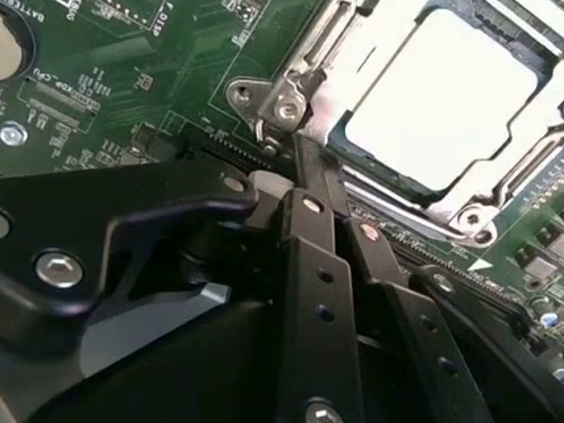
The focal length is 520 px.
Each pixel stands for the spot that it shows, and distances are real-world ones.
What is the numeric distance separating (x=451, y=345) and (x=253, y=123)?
87 millimetres

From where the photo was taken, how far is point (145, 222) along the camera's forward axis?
90 mm

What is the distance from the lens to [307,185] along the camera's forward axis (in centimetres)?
13.1

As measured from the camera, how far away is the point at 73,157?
6.29 inches

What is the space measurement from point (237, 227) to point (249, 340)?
0.03 m

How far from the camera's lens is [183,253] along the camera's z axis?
106 millimetres

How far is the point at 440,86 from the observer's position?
0.14m

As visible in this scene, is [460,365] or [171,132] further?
[171,132]

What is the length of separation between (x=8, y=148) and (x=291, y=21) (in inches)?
3.71

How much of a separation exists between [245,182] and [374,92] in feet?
0.17

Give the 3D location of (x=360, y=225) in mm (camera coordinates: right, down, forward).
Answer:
(19, 3, 128)

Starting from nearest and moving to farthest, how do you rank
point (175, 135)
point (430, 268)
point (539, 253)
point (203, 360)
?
point (203, 360) → point (430, 268) → point (175, 135) → point (539, 253)

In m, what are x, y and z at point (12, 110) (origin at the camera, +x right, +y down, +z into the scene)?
(-0.080, -0.030, 0.151)

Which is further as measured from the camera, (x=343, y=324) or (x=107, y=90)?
(x=107, y=90)

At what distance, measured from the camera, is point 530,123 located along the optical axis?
0.15 m

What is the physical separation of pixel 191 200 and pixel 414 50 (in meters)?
0.08

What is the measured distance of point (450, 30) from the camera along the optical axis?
0.14 m

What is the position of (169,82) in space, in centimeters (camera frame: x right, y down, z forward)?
(-3.2, -3.7, 14.8)

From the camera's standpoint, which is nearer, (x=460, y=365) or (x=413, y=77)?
(x=460, y=365)

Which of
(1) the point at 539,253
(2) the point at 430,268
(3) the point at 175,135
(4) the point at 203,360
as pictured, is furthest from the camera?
(1) the point at 539,253

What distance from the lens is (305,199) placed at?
12.2 cm

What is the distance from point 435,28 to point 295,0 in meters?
0.04

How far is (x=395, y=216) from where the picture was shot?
0.17 meters
